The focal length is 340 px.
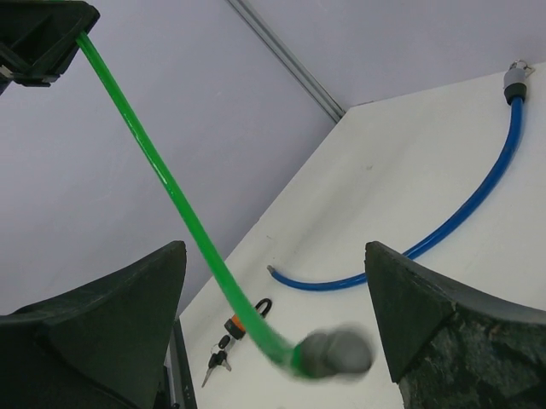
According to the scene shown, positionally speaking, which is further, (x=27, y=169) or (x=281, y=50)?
(x=281, y=50)

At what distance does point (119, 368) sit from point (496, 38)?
59.7 centimetres

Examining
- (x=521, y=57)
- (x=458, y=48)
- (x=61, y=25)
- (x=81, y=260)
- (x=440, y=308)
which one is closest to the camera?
(x=440, y=308)

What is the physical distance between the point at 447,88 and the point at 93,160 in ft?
2.48

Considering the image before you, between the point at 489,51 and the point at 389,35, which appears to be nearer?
the point at 489,51

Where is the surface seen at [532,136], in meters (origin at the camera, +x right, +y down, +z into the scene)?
(0.300, -0.084, 0.385)

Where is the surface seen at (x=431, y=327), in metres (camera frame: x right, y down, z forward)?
(0.040, 0.031, 0.085)

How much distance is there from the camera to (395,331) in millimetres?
110

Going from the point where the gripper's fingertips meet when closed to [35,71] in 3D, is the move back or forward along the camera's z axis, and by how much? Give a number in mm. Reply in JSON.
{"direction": "forward", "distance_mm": 152}

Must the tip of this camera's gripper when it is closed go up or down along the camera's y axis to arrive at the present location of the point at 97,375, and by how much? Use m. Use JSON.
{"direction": "down", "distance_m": 0.020}

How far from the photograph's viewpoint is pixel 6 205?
2.356 feet

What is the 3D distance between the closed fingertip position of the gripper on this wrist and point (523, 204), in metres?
0.32

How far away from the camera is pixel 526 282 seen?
0.940 ft

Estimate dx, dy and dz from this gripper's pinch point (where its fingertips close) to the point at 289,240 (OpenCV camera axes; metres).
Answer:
(0.027, 0.045, 0.506)

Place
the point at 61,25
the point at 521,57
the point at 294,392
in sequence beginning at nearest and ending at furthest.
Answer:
the point at 61,25, the point at 294,392, the point at 521,57

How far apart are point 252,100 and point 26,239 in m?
0.63

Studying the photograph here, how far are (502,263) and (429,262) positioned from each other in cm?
7.5

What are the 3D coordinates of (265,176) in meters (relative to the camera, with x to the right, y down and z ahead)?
(-0.028, -0.086, 0.916)

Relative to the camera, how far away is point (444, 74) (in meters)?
0.59

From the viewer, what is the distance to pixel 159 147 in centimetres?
81.0

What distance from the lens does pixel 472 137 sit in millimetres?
461

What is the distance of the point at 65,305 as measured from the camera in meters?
0.08

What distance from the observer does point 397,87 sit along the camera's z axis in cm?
69.7

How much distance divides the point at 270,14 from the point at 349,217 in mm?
544

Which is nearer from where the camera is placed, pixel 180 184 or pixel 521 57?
pixel 521 57

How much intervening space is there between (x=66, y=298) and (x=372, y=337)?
0.34 meters

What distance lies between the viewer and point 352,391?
1.114 ft
